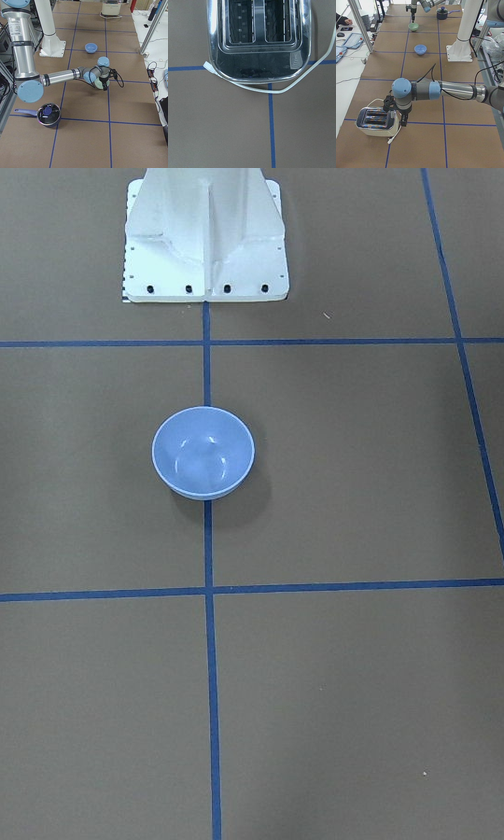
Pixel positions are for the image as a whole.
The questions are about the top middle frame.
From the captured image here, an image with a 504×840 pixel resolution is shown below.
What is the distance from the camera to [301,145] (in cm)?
42.0

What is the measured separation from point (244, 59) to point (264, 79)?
0.128 feet

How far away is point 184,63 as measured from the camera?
1.418 ft

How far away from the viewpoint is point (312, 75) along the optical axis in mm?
425

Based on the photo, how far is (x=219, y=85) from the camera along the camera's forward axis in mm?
429

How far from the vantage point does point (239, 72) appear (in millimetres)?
240

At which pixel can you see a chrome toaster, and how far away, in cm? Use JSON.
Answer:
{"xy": [258, 38], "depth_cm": 23.8}

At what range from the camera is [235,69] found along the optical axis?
0.789ft

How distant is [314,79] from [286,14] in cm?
21.9

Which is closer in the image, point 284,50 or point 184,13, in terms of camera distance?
point 284,50

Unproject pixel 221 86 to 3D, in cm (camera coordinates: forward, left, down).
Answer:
(42.8, 7.5, 0.6)

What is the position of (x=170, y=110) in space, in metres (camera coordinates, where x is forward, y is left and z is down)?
(0.429, 0.202, 0.065)

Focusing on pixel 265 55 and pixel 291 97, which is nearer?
pixel 265 55

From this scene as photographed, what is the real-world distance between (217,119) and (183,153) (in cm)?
11.7

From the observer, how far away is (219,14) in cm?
24.4

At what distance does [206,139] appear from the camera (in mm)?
425

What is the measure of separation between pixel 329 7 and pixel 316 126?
30.6 cm
